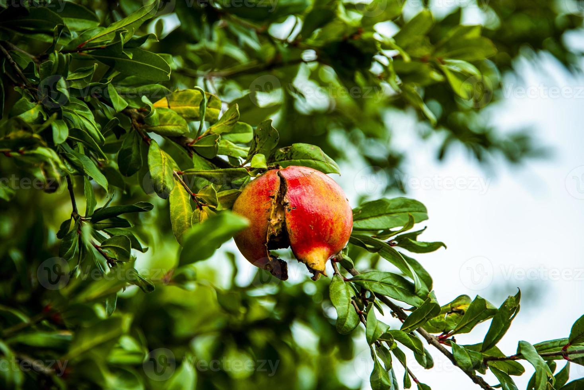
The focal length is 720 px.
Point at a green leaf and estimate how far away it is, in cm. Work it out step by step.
Location: (134, 62)
Endpoints: (87, 52), (170, 72)
Size in the image = √((170 - 87)² + (72 - 52)²) = 85 px
True size ≈ 6.0 cm
Depth = focal length · true size / size in the image = 720 · 6.0 / 85 = 50.8 cm
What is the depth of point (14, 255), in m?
0.67
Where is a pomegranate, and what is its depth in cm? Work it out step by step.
Location: (294, 219)
Endpoints: (235, 237), (352, 215)
Size in the image = √((352 - 235)² + (237 - 215)²) = 119 px
True size ≈ 7.7 cm
Depth = focal length · true size / size in the image = 720 · 7.7 / 119 = 46.6 cm
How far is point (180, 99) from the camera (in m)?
0.54
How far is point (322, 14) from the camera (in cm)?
67.1
